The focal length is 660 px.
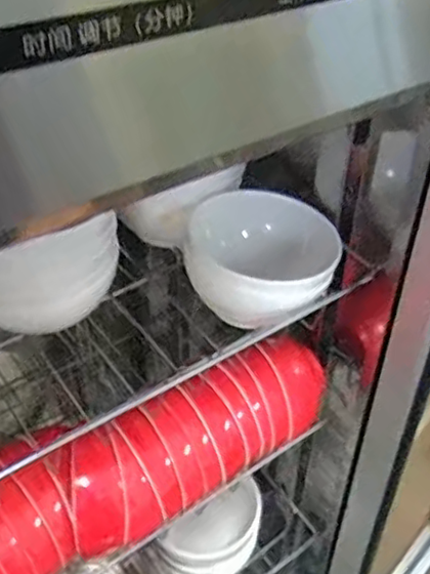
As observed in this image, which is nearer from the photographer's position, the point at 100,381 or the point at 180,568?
the point at 180,568

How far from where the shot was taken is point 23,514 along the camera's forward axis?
0.506m

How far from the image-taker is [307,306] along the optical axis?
0.509 meters

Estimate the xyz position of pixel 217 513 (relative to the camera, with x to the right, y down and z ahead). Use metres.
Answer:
(0.004, 0.249, 0.752)

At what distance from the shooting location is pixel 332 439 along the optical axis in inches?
31.91

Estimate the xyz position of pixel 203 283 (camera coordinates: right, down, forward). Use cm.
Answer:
(-0.8, -0.3, 50.5)

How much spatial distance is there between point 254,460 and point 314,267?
17.8 cm

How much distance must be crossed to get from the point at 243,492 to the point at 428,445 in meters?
1.196

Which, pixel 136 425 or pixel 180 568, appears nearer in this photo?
pixel 136 425

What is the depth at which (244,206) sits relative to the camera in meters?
0.544

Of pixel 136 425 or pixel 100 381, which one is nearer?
pixel 136 425

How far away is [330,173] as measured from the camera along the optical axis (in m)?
0.538

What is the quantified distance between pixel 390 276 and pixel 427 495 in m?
1.298

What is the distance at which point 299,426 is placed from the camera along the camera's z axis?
2.071 ft

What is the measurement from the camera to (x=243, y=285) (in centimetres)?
48.3

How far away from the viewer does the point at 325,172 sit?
0.542 metres

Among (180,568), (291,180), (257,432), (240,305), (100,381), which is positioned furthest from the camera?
(100,381)

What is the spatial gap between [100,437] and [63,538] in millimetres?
77

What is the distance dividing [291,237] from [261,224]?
0.028m

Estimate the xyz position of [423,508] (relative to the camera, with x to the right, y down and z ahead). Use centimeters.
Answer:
(51.0, 54.0, 161.9)

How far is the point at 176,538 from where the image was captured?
0.728 metres

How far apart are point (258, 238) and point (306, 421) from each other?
0.194 metres

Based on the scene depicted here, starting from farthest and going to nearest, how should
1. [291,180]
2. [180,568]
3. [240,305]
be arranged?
[180,568] → [291,180] → [240,305]
